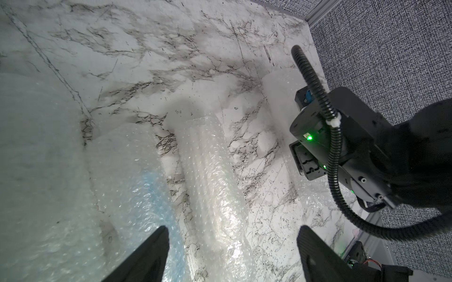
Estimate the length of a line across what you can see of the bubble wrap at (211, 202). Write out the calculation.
Actual size ~ 7.3 cm
Edge pixels: (191, 207), (243, 196)
Size in pixels = sqrt((243 - 191)**2 + (207 - 196)**2) = 53 px
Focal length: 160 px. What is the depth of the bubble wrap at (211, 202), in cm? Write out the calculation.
Distance = focal length * actual size / size in pixels = 160 * 7.3 / 53 = 22.0 cm
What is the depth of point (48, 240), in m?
0.12
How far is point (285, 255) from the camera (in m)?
0.33
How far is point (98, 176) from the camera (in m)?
0.17
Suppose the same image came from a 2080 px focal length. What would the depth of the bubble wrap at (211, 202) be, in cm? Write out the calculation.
Distance = focal length * actual size / size in pixels = 2080 * 7.3 / 53 = 286.5 cm
